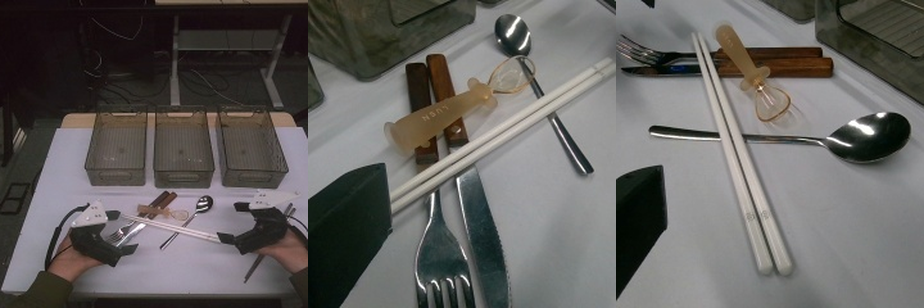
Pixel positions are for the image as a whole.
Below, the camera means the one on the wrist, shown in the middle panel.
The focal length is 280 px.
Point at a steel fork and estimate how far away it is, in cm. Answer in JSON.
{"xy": [440, 256], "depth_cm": 13.2}
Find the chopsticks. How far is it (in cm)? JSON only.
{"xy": [502, 135], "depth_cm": 19.1}
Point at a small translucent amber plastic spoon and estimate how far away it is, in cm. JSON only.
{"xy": [444, 112], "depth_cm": 16.7}
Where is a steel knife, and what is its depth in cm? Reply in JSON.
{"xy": [483, 236], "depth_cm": 14.1}
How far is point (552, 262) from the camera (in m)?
0.139
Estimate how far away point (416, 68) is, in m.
0.211
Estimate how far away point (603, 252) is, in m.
0.146
